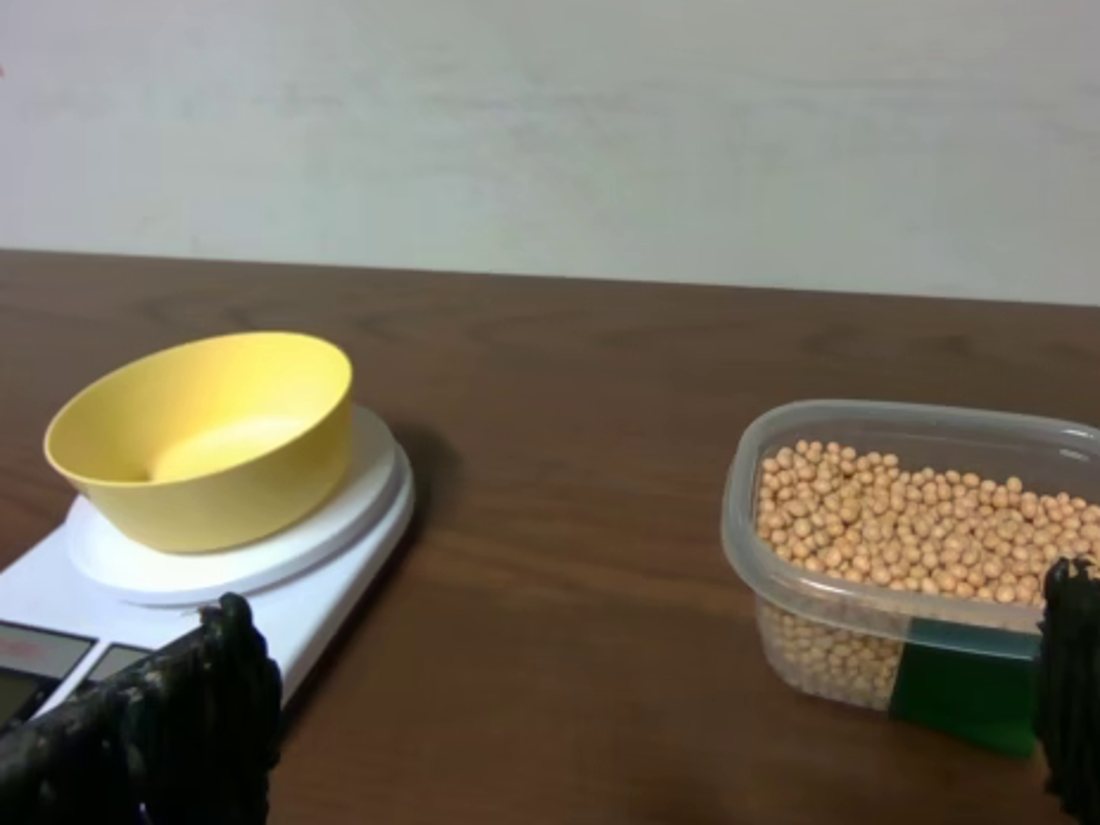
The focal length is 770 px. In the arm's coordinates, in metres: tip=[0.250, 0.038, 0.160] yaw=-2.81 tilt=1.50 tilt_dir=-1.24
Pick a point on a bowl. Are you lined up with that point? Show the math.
Bowl: at (200, 443)
Spot straight below the gripper: below the picture
Gap right in the picture ≈ -0.209 m
Gap up in the picture ≈ 0.240 m
Picture right, in the arm's axes = (cos(yaw), sin(yaw)) = (cos(-2.81), sin(-2.81)) = (-0.946, -0.326)
Picture up, in the arm's axes = (-sin(yaw), cos(yaw)) = (0.326, -0.946)
Move = gap right * picture right + gap up * picture up = -0.209 * (-0.946, -0.326) + 0.240 * (0.326, -0.946) = (0.276, -0.159) m
Target = tip + move = (0.250, 0.038) + (0.276, -0.159) = (0.526, -0.121) m
Length of the move = sqrt(0.276^2 + (-0.159)^2) = 0.319 m
Lined up (within 0.02 m)? 0.319 >= 0.02, so no
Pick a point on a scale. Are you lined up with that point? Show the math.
Scale: at (96, 600)
Spot straight below the gripper: below the picture
Gap right in the picture ≈ -0.221 m
Gap up in the picture ≈ 0.163 m
Picture right, in the arm's axes = (cos(yaw), sin(yaw)) = (cos(-2.81), sin(-2.81)) = (-0.946, -0.326)
Picture up, in the arm's axes = (-sin(yaw), cos(yaw)) = (0.326, -0.946)
Move = gap right * picture right + gap up * picture up = -0.221 * (-0.946, -0.326) + 0.163 * (0.326, -0.946) = (0.262, -0.082) m
Target = tip + move = (0.250, 0.038) + (0.262, -0.082) = (0.512, -0.044) m
Length of the move = sqrt(0.262^2 + (-0.082)^2) = 0.275 m
Lined up (within 0.02 m)? 0.275 >= 0.02, so no
